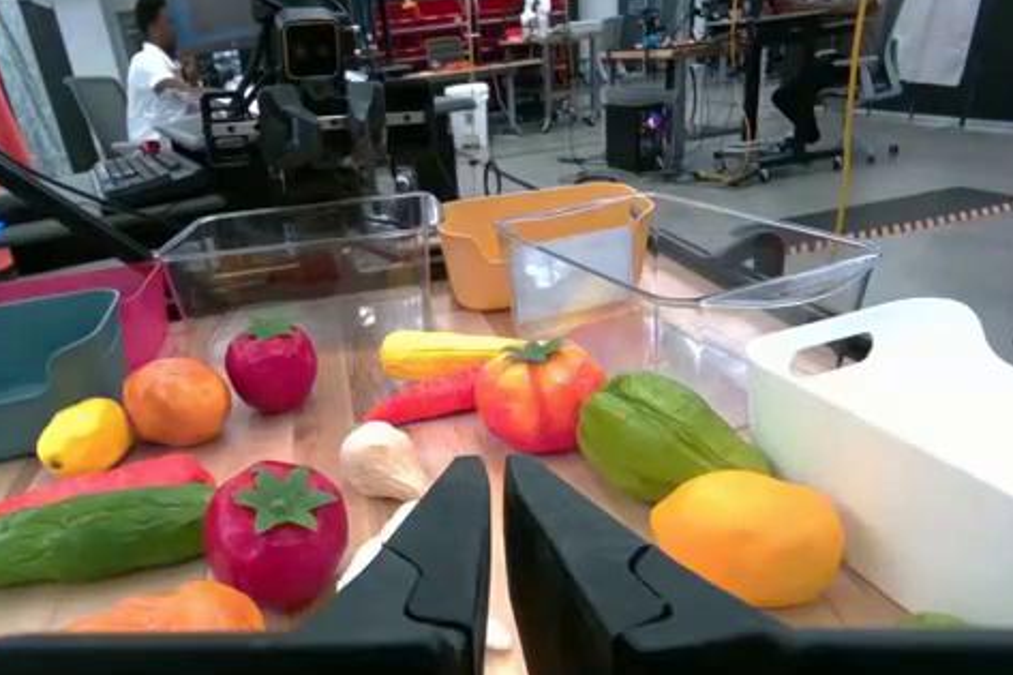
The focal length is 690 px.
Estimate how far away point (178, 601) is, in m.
0.261
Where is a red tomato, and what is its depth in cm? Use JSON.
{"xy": [277, 532], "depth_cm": 30.2}
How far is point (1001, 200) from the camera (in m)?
3.368
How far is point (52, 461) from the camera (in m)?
0.446
